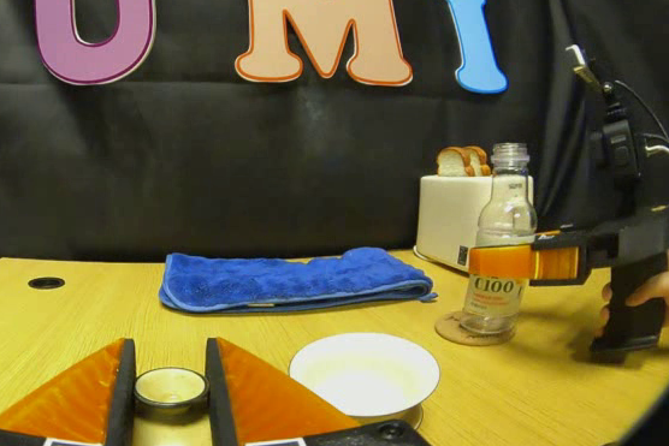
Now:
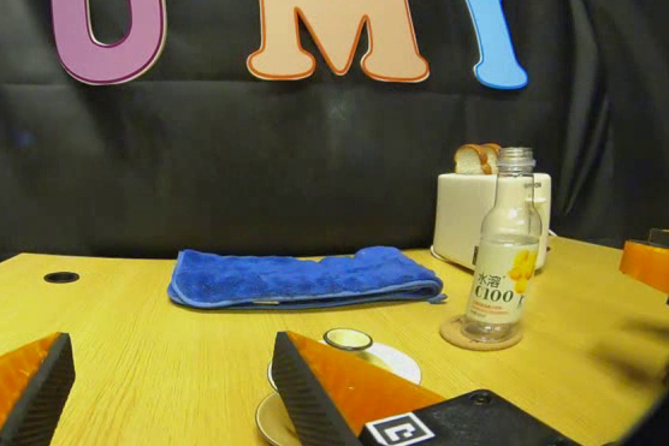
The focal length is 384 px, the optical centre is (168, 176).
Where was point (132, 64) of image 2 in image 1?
[119, 64]
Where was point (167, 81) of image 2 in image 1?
[153, 81]
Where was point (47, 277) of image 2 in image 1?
[31, 282]
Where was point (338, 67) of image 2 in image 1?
[325, 70]
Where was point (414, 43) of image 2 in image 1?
[398, 48]
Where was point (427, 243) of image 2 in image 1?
[410, 244]
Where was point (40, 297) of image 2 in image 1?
[28, 303]
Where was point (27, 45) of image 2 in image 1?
[8, 43]
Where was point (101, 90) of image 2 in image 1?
[85, 90]
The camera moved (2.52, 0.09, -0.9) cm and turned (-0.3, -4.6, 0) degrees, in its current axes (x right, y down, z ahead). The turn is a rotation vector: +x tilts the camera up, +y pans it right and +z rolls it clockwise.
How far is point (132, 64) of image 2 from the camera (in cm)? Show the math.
Match in image 1: (119, 64)
Lens distortion: too large to triangulate
Depth ≈ 58.5 cm
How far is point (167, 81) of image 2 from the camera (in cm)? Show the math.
Match in image 1: (153, 81)
Lens distortion: too large to triangulate
Depth ≈ 61.5 cm
